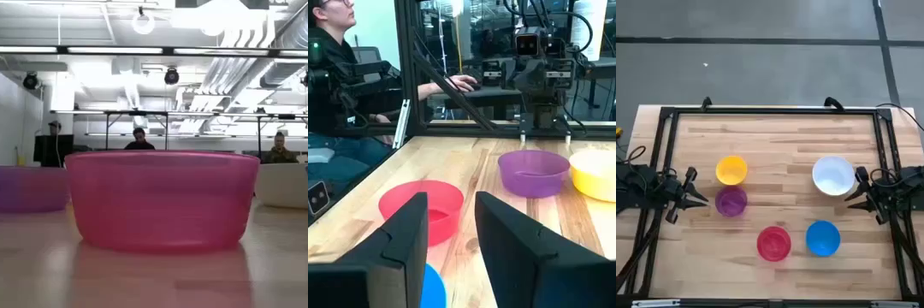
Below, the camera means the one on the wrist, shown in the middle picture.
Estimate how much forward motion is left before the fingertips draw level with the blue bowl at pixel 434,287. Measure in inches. 3.8 inches from the fingertips.
